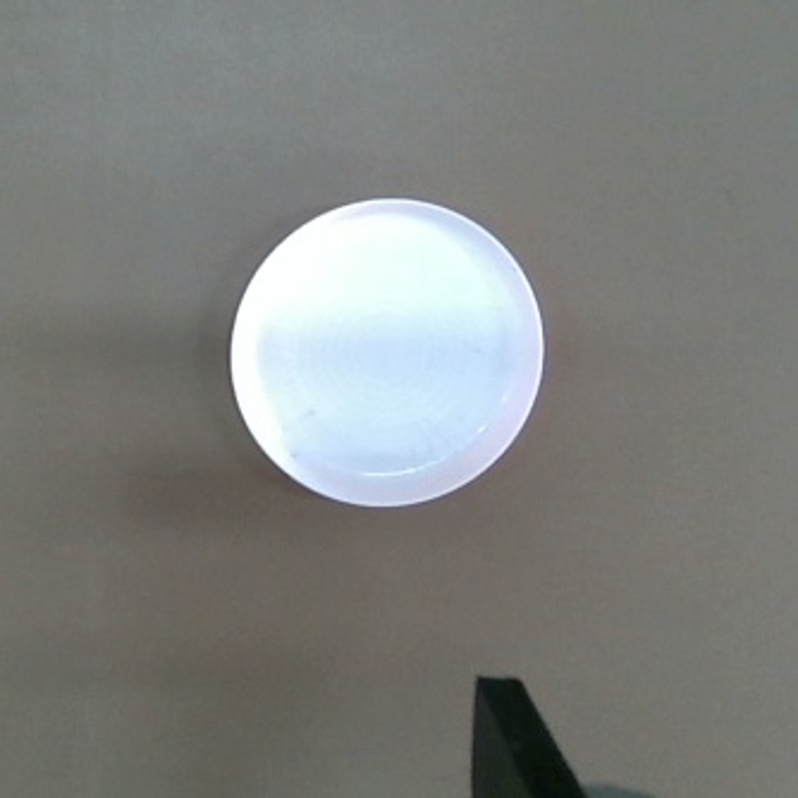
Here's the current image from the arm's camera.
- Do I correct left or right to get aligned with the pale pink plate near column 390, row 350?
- Right.
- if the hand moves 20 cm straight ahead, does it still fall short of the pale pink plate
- Yes.
